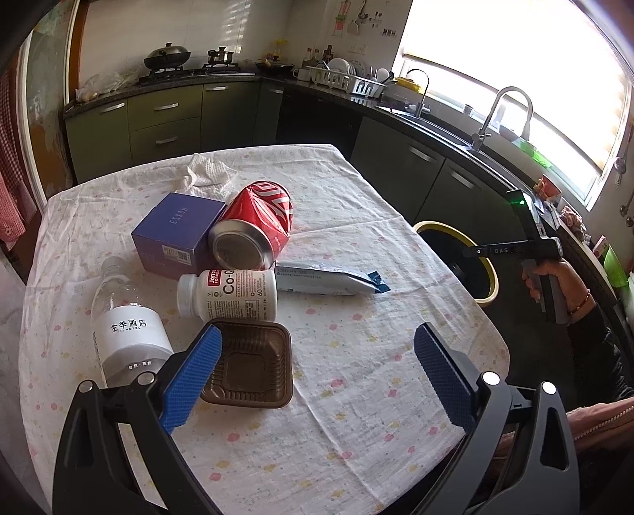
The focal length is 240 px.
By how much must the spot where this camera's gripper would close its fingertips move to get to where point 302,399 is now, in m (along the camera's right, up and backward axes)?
(-0.009, -0.077, -0.044)

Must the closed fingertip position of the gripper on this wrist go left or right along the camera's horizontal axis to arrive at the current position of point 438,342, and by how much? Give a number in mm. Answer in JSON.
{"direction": "right", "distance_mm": 51}

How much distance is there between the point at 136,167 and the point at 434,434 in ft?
1.815

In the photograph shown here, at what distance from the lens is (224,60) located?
115.2 cm

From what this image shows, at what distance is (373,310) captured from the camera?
251 millimetres

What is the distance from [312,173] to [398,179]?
23.06 inches

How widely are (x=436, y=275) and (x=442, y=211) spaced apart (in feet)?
1.967

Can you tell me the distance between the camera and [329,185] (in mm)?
419

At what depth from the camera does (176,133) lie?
1.145 metres

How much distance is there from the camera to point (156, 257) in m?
0.200

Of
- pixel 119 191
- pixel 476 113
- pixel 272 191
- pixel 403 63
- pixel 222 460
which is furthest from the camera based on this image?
pixel 403 63

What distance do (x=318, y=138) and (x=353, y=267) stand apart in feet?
3.411

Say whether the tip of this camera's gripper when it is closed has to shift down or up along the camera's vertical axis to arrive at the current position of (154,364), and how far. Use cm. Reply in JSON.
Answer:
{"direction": "down", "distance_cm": 3.0}

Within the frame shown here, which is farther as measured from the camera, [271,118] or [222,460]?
[271,118]

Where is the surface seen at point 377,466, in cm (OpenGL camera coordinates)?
(5.0, -16.6, -14.0)

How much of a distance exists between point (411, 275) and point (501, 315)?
2.437ft

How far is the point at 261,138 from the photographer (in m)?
1.477

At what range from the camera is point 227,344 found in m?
0.185

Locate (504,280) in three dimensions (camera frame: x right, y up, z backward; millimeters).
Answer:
(677, -68, -675)

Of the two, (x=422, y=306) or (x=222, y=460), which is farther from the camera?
(x=422, y=306)

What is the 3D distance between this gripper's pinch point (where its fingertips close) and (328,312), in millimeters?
111

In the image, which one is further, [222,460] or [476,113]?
[476,113]

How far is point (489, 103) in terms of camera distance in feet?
2.791

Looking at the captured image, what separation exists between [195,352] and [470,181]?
0.868m

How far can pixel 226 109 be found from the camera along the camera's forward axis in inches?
49.26

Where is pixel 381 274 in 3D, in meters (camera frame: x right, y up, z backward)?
(0.082, -0.016, -0.291)

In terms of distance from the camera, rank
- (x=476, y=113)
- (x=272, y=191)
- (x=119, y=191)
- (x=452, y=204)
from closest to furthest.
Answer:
1. (x=272, y=191)
2. (x=119, y=191)
3. (x=452, y=204)
4. (x=476, y=113)
